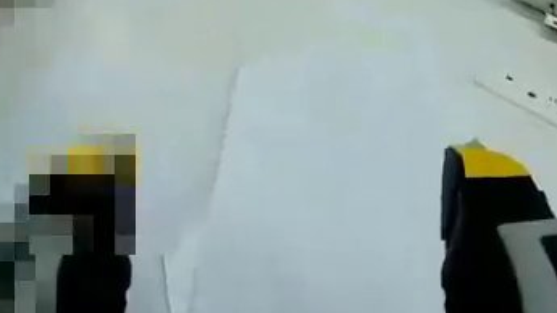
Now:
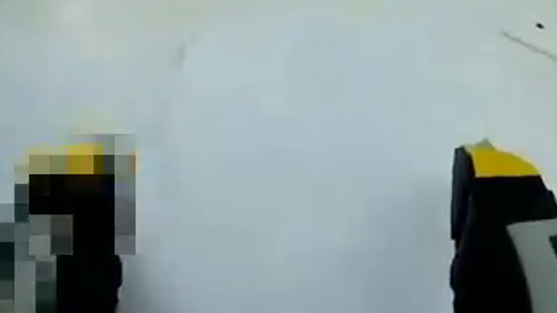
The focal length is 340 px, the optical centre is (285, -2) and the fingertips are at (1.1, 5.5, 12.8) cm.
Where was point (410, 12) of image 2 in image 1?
[404, 63]
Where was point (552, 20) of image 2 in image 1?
[524, 73]
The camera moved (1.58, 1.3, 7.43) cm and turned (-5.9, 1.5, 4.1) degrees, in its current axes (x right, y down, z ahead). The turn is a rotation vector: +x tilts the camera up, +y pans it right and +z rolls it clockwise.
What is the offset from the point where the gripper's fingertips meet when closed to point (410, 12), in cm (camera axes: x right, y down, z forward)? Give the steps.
In image 1: (404, 63)
Lens distortion: too large to triangulate
Depth ≈ 24.6 cm
Right of the camera ≈ 9.5 cm
Down from the camera ≈ 1.1 cm
From the fingertips = (right, down, depth) - fingertips = (9.5, 1.1, 24.6) - (1.1, 5.5, 12.8) = (8.4, -4.4, 11.8) cm
Would closing now pinch that exact spot? no
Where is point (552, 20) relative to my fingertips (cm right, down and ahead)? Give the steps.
In image 1: (524, 73)
Lens distortion: too large to triangulate
Depth ≈ 23.6 cm
Right of the camera ≈ 24.2 cm
Down from the camera ≈ 2.0 cm
From the fingertips = (right, down, depth) - fingertips = (24.2, 2.0, 23.6) - (1.1, 5.5, 12.8) = (23.1, -3.5, 10.8) cm
Would closing now pinch that exact spot? no
